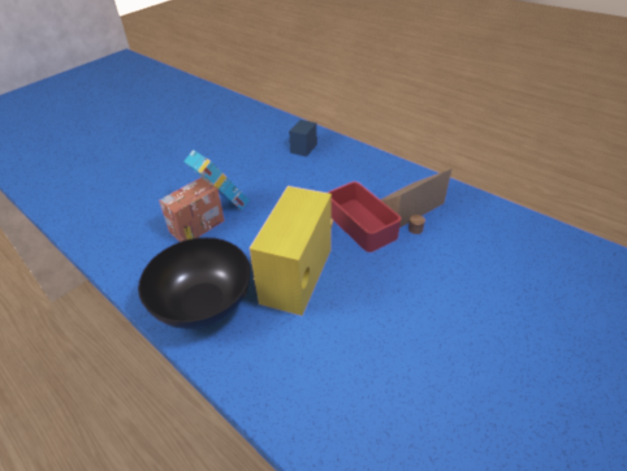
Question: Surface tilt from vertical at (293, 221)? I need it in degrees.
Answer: 90°

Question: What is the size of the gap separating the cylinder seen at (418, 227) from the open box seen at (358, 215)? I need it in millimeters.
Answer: 24 millimetres

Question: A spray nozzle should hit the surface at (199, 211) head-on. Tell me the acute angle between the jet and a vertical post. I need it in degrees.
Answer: 90°

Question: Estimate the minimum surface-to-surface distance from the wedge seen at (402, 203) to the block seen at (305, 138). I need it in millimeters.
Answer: 219 millimetres

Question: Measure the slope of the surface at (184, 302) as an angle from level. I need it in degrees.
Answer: 3°

